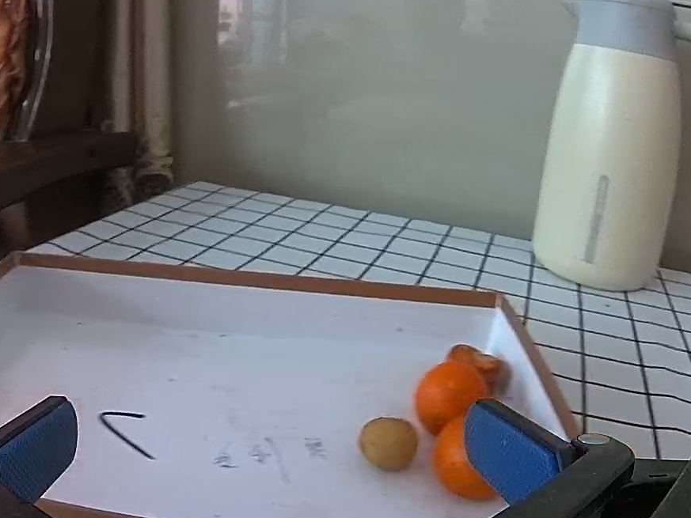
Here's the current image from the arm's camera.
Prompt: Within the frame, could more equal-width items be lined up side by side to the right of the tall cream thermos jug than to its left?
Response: No

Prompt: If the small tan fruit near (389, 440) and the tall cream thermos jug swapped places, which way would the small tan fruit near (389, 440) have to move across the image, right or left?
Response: Right

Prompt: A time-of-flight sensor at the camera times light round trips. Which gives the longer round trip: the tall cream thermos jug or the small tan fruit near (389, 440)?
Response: The tall cream thermos jug

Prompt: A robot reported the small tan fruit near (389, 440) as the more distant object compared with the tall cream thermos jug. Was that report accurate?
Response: No

